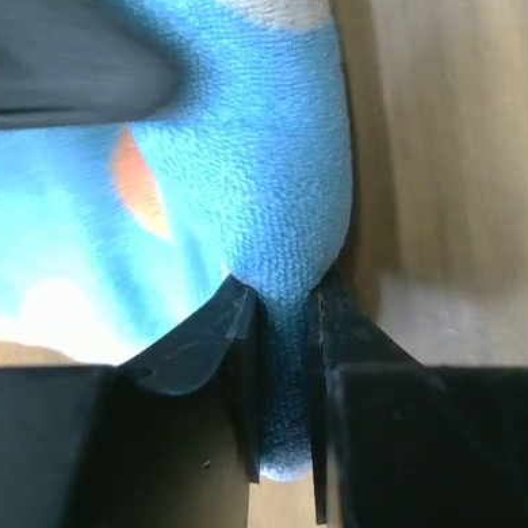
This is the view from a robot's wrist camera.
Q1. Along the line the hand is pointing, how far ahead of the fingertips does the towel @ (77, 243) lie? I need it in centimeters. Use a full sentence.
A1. The approach-axis offset between the TCP and the towel @ (77, 243) is 2.7 cm.

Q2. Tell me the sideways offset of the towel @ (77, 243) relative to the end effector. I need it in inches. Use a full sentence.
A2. The side offset from the fingertips to the towel @ (77, 243) works out to 3.0 in to the left.

